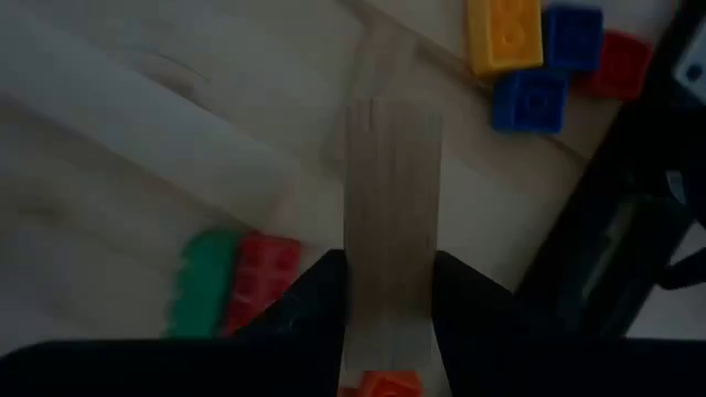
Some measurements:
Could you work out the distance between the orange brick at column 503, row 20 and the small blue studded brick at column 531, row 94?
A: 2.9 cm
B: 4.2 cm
B
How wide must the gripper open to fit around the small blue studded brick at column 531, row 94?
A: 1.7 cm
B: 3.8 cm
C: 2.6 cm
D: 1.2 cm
B
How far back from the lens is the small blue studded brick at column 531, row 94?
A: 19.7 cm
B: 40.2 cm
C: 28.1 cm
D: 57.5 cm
A
